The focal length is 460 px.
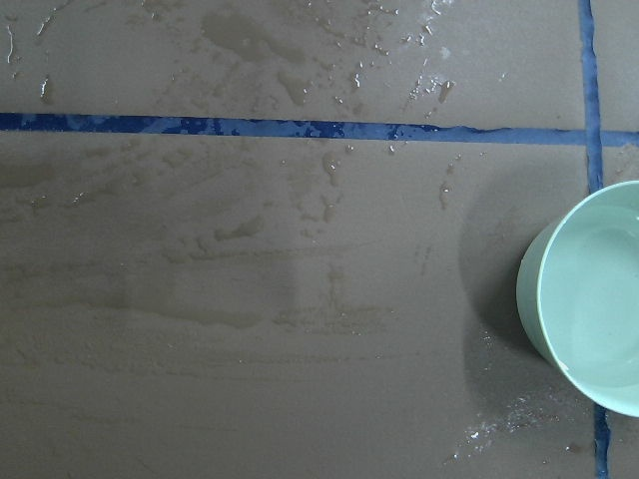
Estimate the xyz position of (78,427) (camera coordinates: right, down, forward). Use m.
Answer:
(-0.132, 0.101, 0.253)

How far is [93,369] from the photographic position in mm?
255

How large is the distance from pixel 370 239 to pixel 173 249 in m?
0.114

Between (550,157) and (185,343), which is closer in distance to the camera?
(185,343)

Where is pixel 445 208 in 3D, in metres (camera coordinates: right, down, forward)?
(0.075, -0.020, 0.277)

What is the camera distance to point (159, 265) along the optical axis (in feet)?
0.860

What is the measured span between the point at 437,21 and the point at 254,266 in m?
0.187

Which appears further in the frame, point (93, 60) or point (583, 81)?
point (583, 81)

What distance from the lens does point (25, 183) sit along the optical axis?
0.260 metres

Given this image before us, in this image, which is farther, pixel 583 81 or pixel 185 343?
pixel 583 81

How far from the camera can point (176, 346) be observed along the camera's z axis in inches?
10.22

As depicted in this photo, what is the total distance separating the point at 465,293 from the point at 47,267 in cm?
23.8

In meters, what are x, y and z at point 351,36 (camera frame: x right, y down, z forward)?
(0.019, -0.124, 0.280)

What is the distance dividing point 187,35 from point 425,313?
21.5 cm

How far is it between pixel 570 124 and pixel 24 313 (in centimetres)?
33.8

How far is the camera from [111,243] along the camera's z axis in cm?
26.1

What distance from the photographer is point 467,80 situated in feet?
0.930

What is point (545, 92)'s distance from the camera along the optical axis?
0.940ft

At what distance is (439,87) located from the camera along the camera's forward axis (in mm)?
282

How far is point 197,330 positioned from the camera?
10.28 inches

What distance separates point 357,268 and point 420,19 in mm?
158
